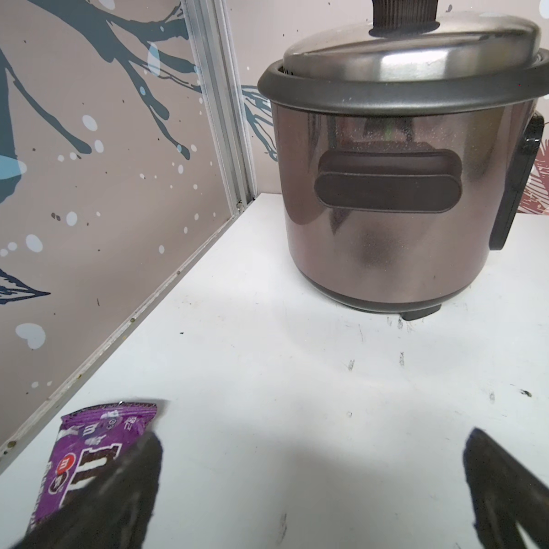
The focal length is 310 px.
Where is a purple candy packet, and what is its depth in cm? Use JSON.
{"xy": [99, 431], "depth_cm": 19.7}
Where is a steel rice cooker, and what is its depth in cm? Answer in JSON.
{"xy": [410, 124], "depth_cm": 16.3}
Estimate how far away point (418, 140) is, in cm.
16.8
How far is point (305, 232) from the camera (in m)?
0.242
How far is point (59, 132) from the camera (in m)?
0.277
